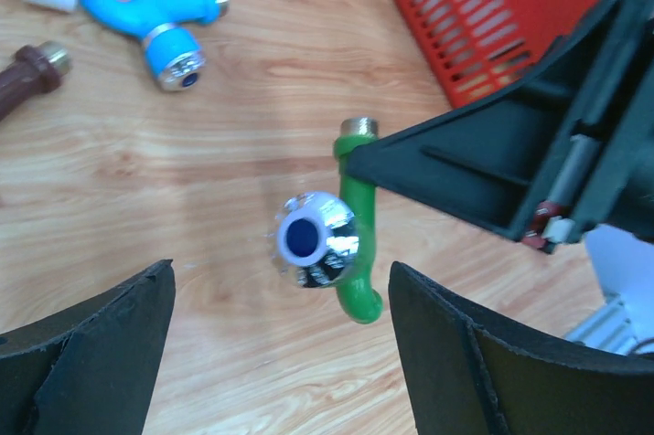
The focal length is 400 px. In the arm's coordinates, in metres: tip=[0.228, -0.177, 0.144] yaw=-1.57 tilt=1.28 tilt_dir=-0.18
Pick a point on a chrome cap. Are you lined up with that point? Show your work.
Chrome cap: pixel (313, 237)
Going straight down, the gripper lands at: (171, 307)
Offset right in the picture ≈ 0.008 m
Offset up in the picture ≈ 0.011 m
Picture right, in the arm's axes = (cos(yaw), sin(yaw)) = (cos(-1.57), sin(-1.57)) = (0.001, -1.000)
Picture up, in the arm's axes = (-sin(yaw), cos(yaw)) = (1.000, 0.001)
Move = offset right * picture right + offset up * picture up = 0.008 * (0.001, -1.000) + 0.011 * (1.000, 0.001) = (0.011, -0.008) m
Goal = tip + move = (0.228, -0.177) + (0.011, -0.008) = (0.239, -0.185) m
Distance to move = sqrt(0.011^2 + (-0.008)^2) = 0.014 m
Lined up (within 0.02 m)? 0.014 < 0.02, so yes
